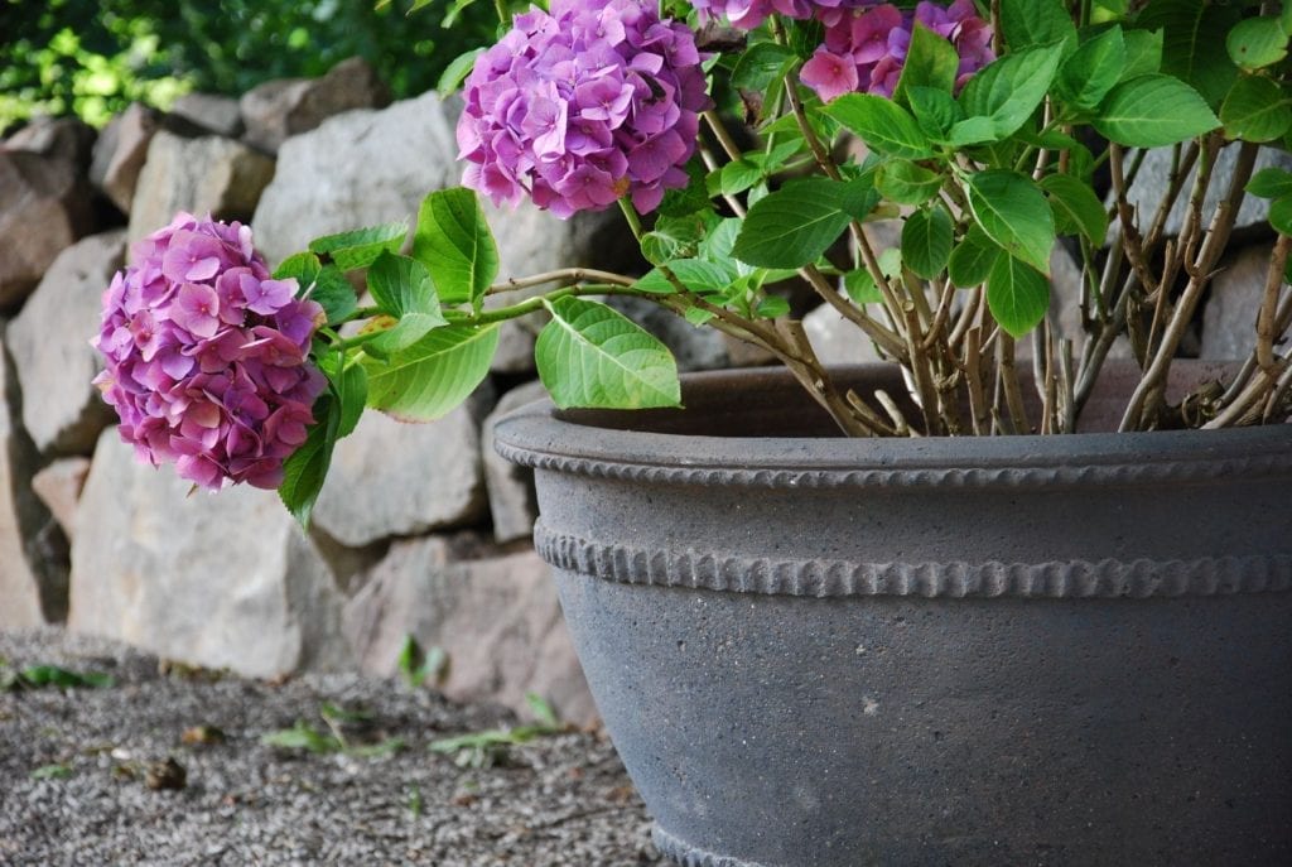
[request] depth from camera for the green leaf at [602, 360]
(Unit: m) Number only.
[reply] 1.478
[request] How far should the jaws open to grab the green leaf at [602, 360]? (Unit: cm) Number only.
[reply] 6.5
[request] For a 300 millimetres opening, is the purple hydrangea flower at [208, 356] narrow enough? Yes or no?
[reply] Yes
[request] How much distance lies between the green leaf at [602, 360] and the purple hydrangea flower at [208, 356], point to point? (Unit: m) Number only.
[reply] 0.253
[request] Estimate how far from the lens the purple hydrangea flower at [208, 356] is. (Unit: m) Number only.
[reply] 1.434
